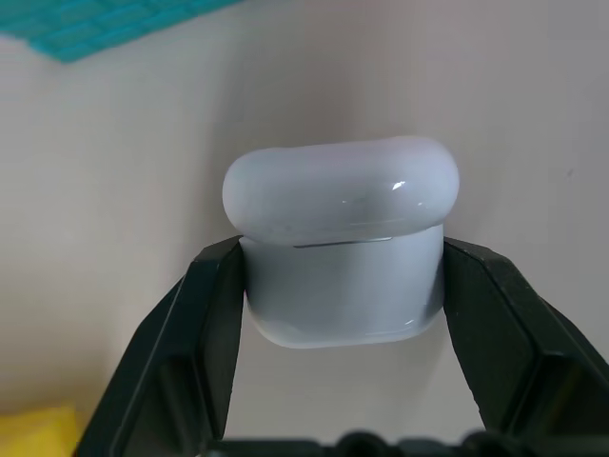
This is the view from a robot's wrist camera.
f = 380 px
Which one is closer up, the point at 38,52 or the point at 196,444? the point at 196,444
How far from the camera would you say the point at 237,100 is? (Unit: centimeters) 9.7cm
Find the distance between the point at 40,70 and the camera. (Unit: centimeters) 10.3cm
